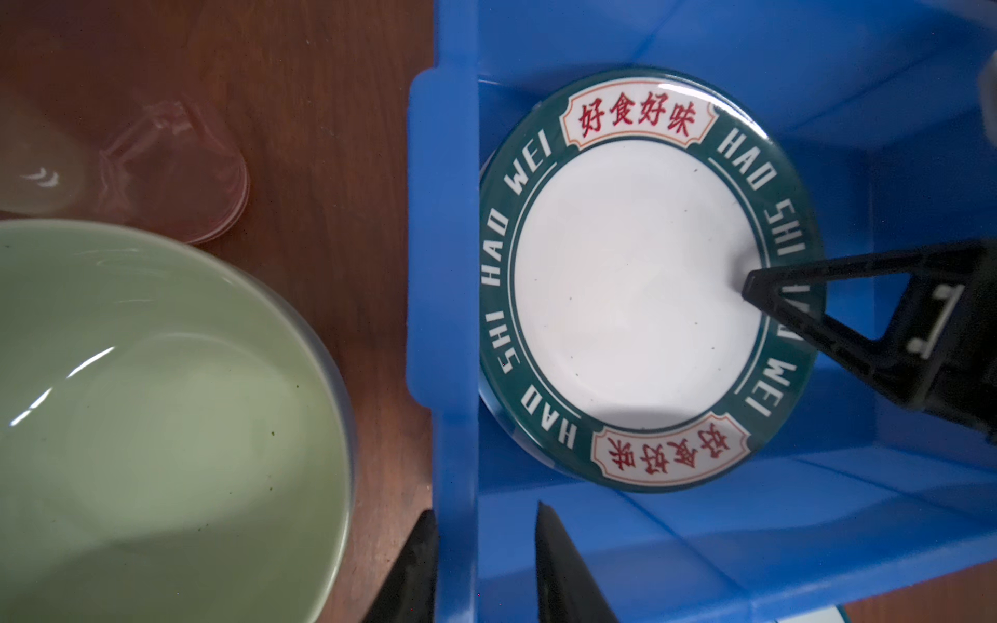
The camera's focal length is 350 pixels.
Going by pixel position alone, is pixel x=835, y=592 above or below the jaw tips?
below
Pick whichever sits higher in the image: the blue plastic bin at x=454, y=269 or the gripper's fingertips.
the blue plastic bin at x=454, y=269
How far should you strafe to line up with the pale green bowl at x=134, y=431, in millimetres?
left: 159 millimetres
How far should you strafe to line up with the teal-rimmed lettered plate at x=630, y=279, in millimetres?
right: 81 millimetres
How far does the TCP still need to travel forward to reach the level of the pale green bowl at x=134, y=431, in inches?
around 2.4 inches
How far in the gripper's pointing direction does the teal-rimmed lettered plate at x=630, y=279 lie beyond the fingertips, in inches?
around 4.9 inches
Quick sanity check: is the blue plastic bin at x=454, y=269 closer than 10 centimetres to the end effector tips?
yes
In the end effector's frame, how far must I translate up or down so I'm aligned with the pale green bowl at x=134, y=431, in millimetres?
down: 24 millimetres
